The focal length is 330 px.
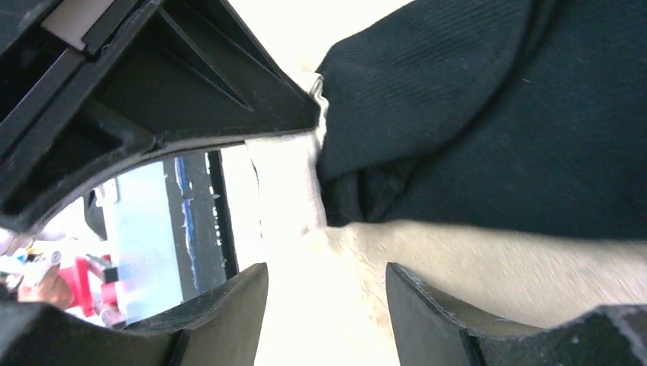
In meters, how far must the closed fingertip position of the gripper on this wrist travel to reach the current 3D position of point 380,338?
0.054

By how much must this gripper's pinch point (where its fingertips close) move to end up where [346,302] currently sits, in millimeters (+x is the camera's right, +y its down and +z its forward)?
(11, 28, 37)

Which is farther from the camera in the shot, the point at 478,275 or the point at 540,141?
the point at 478,275

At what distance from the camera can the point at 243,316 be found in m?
0.102

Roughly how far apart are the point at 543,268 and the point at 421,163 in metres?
0.054

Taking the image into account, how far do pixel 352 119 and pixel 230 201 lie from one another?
0.571 ft

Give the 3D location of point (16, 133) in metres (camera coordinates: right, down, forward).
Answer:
(-0.079, -0.014, 0.082)

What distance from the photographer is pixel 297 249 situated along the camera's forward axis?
0.212 meters

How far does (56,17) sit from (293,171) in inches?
3.65

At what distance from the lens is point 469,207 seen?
0.118 m

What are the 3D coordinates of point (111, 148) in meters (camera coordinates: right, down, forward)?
(-0.067, -0.012, 0.101)

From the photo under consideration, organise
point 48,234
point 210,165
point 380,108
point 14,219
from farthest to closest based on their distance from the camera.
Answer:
1. point 48,234
2. point 210,165
3. point 380,108
4. point 14,219

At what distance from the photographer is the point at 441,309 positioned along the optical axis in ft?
0.281

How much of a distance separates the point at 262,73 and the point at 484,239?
0.369ft

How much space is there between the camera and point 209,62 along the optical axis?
0.122 m

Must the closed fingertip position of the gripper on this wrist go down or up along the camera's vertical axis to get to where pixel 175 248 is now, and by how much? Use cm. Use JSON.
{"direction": "down", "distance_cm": 3.4}

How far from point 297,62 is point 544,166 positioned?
0.459 feet

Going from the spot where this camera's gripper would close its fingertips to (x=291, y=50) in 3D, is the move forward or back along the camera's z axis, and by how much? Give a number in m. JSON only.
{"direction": "forward", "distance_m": 0.046}

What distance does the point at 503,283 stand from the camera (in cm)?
11.8

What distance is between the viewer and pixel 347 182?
0.143 metres

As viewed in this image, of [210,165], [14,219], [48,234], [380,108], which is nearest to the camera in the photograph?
[14,219]

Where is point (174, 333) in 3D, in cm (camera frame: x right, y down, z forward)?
(-2.9, 2.7, 6.1)

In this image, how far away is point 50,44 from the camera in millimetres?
90

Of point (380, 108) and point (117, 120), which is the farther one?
point (380, 108)

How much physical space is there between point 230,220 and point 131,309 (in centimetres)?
48.2

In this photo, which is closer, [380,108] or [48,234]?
[380,108]

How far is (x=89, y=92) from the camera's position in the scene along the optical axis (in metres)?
0.093
